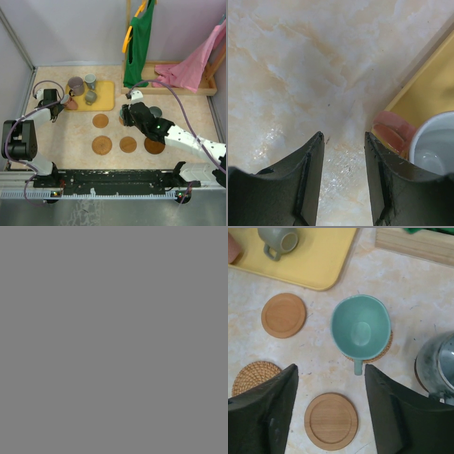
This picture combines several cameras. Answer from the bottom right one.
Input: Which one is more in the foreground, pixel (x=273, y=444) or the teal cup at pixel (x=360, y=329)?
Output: pixel (x=273, y=444)
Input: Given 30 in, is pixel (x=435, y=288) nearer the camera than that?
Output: yes
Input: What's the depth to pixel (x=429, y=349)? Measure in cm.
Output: around 24.0 cm
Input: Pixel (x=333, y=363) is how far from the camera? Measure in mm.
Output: around 325 mm
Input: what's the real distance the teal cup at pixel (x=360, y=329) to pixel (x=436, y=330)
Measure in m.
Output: around 0.129 m
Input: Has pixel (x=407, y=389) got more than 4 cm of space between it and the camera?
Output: yes
